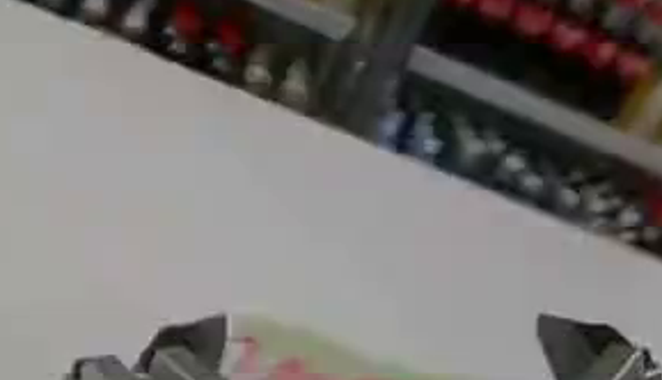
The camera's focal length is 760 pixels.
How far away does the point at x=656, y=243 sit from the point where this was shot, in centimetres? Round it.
149 cm.
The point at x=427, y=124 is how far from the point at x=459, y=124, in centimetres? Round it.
7 cm.
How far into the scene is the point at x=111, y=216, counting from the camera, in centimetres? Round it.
36 cm.
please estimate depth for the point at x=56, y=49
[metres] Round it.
0.49 m.
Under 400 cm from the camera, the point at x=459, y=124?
Yes.
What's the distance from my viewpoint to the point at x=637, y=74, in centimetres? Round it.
135 cm.
